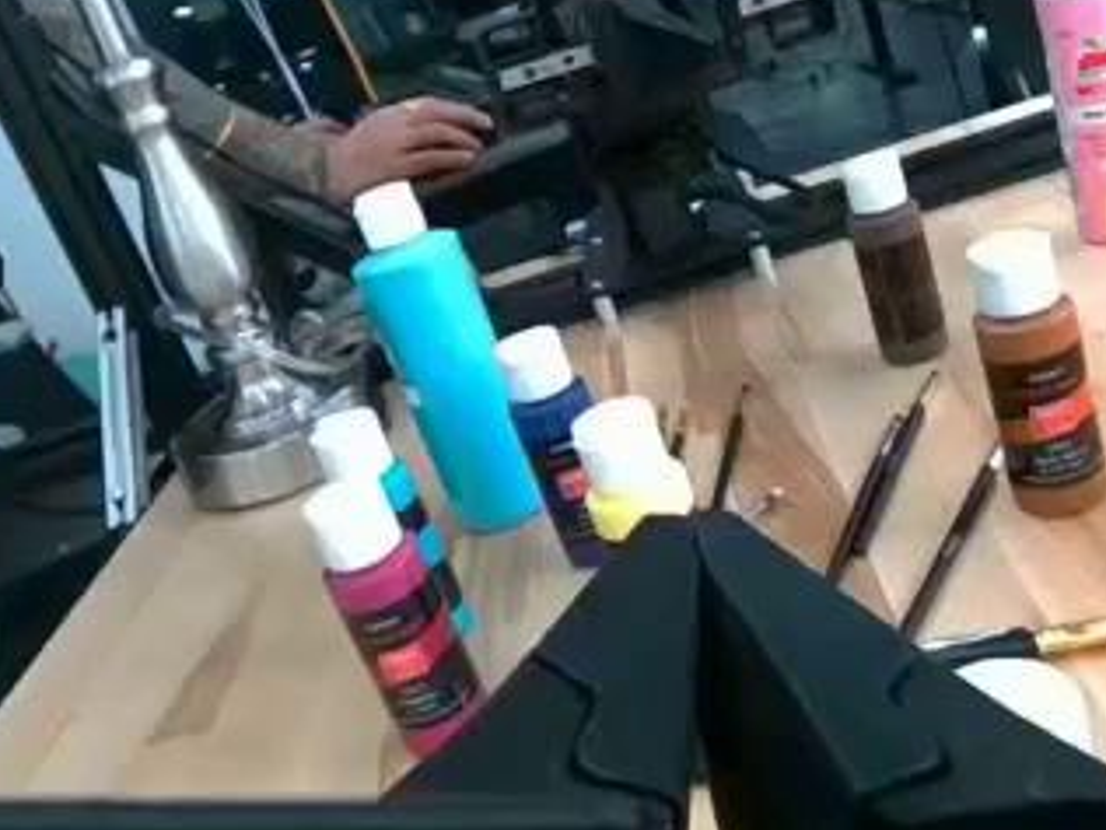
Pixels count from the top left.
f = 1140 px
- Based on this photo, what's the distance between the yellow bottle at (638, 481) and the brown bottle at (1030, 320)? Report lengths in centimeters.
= 14.2
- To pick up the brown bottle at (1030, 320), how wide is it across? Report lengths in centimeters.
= 3.2
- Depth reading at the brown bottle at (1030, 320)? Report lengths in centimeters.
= 37.7
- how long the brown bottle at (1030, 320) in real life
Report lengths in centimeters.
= 10.3
